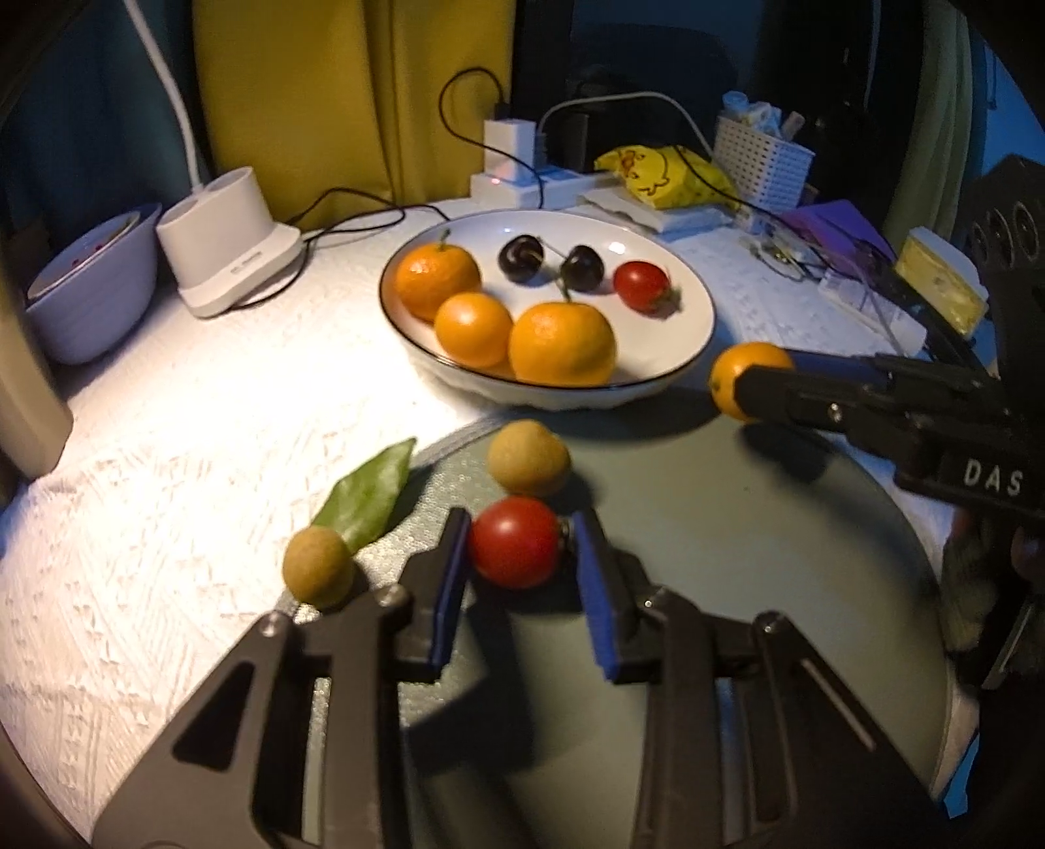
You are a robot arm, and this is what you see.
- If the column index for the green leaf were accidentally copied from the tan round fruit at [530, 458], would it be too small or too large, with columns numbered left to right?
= too large
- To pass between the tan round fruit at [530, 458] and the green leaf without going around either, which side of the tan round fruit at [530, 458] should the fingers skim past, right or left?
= left
